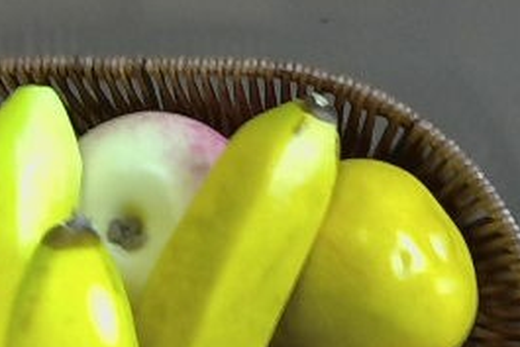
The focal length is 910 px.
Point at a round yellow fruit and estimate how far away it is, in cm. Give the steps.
Pixel: (381, 306)
Edge pixels: (310, 254), (473, 317)
Size in pixels = sqrt((473 - 310)^2 + (317 - 254)^2) = 175 px
True size ≈ 6.2 cm
Depth = focal length * true size / size in pixels = 910 * 6.2 / 175 = 32.2 cm
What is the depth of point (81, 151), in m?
0.320
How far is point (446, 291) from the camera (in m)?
0.302
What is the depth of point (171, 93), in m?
0.354
